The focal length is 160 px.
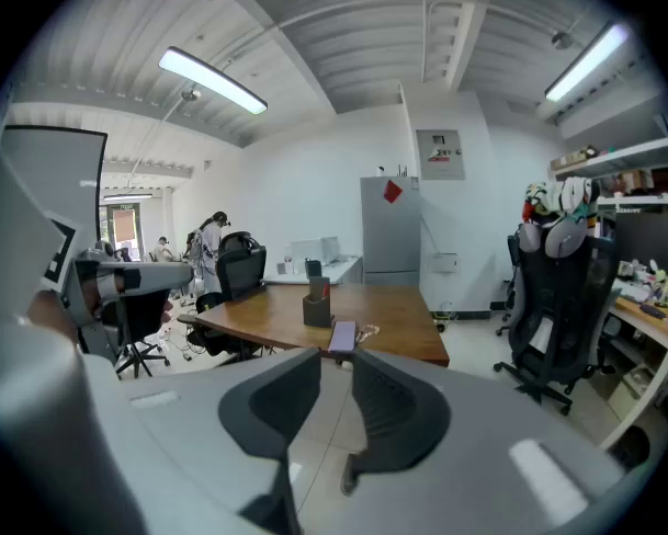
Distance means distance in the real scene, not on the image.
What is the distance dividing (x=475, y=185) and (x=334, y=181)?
66.92 inches

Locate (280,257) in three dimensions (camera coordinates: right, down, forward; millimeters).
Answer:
(-816, -157, 2451)

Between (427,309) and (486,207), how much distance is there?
1.750 meters

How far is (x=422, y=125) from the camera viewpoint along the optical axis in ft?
4.561

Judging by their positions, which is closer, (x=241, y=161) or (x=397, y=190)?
(x=397, y=190)

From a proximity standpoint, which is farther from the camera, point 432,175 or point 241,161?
point 241,161

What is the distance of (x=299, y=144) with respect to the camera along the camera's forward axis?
6.692 ft

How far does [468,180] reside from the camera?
1384 millimetres

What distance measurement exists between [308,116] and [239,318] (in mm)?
2738

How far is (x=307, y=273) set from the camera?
1.087 meters

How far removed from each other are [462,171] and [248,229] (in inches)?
120.92

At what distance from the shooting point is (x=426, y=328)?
1.574 feet

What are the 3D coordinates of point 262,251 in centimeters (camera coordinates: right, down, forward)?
(-53.7, -11.9, 119.3)

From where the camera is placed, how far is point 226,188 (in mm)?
2542

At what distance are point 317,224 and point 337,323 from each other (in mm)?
1835

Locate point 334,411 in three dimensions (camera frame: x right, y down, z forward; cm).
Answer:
(-0.5, 91.4, 85.7)

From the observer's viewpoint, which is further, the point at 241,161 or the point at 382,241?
the point at 241,161

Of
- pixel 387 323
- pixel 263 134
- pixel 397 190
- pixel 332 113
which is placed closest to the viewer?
pixel 387 323

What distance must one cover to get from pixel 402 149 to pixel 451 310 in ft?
6.765

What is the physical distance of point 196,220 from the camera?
2928 millimetres

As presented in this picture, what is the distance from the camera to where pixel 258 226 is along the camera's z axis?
97.32 inches

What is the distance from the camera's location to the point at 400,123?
1615 millimetres

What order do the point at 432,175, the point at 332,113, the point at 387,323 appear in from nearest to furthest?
the point at 387,323 → the point at 432,175 → the point at 332,113
